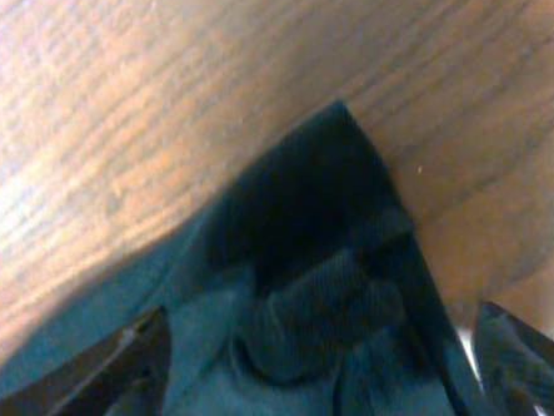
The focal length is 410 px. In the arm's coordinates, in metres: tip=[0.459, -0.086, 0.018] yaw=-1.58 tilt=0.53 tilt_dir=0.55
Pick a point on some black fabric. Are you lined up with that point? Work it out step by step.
Black fabric: at (288, 277)
Spot straight below the gripper: (340, 312)
Offset right in the image ≈ -0.017 m
Offset up in the image ≈ 0.009 m
Image right, in the arm's axes = (cos(yaw), sin(yaw)) = (cos(-1.58), sin(-1.58)) = (-0.009, -1.000)
Image up, in the arm's axes = (-sin(yaw), cos(yaw)) = (1.000, -0.009)
Move = offset right × image right + offset up × image up = -0.017 × (-0.009, -1.000) + 0.009 × (1.000, -0.009) = (0.009, 0.017) m
Target = tip + move = (0.459, -0.086) + (0.009, 0.017) = (0.468, -0.069) m
Length of the move = √(0.009² + 0.017²) = 0.019 m
Lined up (within 0.02 m)? 0.019 < 0.02, so yes
